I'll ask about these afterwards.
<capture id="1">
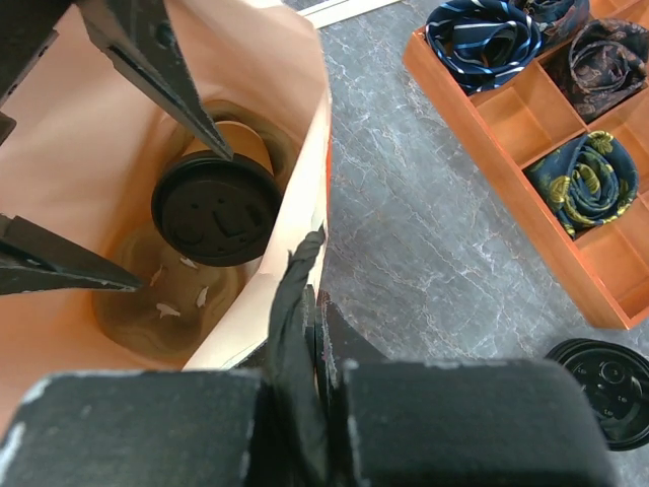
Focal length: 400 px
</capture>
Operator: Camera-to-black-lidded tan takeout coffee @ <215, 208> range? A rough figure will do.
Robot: 241 mm, roughly.
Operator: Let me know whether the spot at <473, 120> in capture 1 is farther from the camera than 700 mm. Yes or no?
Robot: No
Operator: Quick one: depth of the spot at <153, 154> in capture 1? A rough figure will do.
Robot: 282 mm.
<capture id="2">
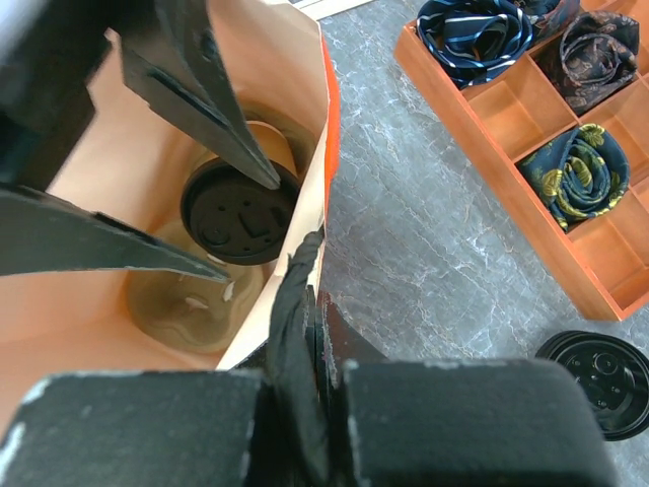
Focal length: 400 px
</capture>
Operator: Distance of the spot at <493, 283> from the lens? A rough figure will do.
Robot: The camera is 403 mm from the spot at <493, 283>.
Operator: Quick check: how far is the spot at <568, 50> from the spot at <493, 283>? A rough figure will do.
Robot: Just about 236 mm.
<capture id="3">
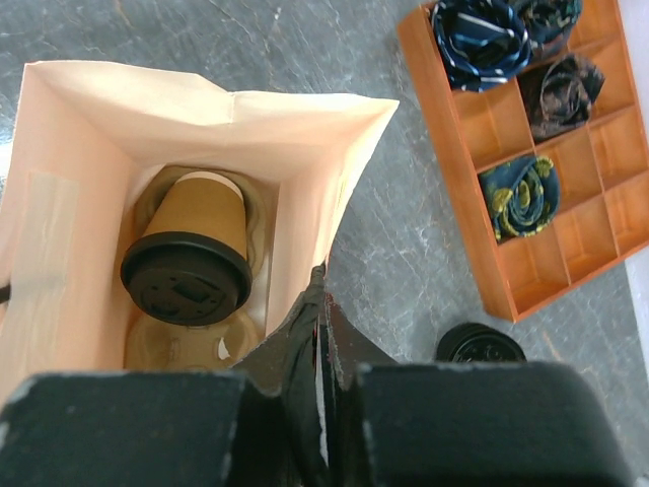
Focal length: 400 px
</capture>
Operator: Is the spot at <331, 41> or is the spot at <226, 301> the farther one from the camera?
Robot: Probably the spot at <331, 41>.
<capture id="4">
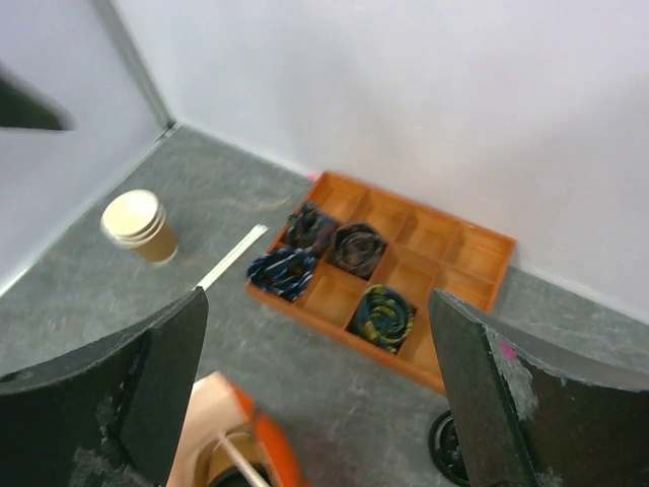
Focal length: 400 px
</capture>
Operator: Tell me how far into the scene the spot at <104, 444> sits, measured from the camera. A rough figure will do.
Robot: 79 mm.
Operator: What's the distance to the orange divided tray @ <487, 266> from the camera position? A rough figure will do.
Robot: Maybe 647 mm.
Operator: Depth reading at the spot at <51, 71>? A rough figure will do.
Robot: It's 691 mm away.
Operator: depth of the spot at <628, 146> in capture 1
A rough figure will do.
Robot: I'd estimate 428 mm.
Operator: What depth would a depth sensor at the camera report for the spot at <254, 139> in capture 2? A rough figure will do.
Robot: It's 164 mm away.
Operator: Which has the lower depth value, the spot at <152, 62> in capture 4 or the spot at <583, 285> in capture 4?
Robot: Closer: the spot at <583, 285> in capture 4
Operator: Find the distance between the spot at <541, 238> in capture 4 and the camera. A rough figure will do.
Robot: Somewhere near 589 mm.
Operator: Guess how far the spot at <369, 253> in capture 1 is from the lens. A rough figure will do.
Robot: Looks like 404 mm.
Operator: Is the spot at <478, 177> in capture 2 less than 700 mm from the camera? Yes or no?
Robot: Yes
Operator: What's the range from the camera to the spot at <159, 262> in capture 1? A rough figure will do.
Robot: 322 mm or so.
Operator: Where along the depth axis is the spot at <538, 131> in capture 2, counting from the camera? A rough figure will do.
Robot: Its depth is about 427 mm.
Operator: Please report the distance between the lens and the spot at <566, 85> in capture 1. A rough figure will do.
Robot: It's 380 mm away.
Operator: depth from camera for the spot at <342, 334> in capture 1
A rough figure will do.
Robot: 100 mm or so.
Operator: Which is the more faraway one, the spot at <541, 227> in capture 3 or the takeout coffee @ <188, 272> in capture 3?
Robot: The spot at <541, 227> in capture 3 is the farther one.
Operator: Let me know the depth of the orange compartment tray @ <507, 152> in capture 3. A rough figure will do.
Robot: Roughly 459 mm.
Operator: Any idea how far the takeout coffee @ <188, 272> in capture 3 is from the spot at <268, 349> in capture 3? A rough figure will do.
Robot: My estimate is 143 mm.
